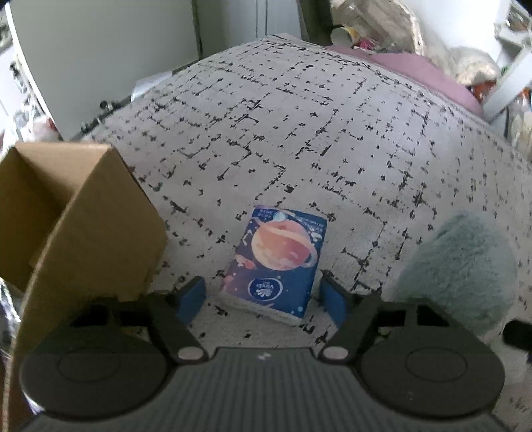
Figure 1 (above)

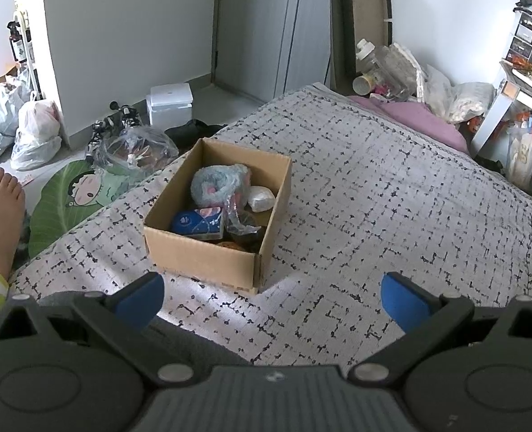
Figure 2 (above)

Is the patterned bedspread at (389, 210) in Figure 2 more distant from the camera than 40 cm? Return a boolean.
True
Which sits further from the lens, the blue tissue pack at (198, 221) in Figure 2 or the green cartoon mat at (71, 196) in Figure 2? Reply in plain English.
The green cartoon mat is further.
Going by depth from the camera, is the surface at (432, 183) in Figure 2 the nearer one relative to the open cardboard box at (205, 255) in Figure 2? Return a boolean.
False
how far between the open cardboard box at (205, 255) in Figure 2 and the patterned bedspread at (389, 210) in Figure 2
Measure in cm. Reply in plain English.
About 34.8 cm.
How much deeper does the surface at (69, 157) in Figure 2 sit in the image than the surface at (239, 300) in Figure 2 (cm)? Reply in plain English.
My estimate is 81.2 cm.
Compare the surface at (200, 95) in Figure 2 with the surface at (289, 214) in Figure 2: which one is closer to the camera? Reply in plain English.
The surface at (289, 214) in Figure 2 is nearer.
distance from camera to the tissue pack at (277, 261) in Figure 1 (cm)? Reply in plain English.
Maybe 14.4 cm.
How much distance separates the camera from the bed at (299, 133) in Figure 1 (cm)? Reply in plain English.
The bed at (299, 133) in Figure 1 sits about 23.5 cm away.
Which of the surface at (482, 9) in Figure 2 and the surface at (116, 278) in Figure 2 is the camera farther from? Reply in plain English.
Farther: the surface at (482, 9) in Figure 2
